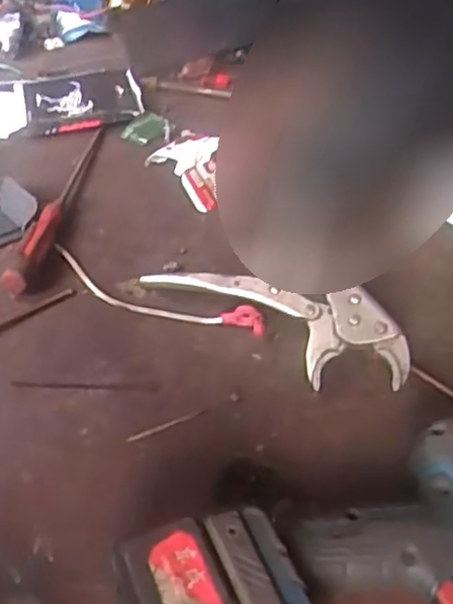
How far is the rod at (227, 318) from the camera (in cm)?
56.3
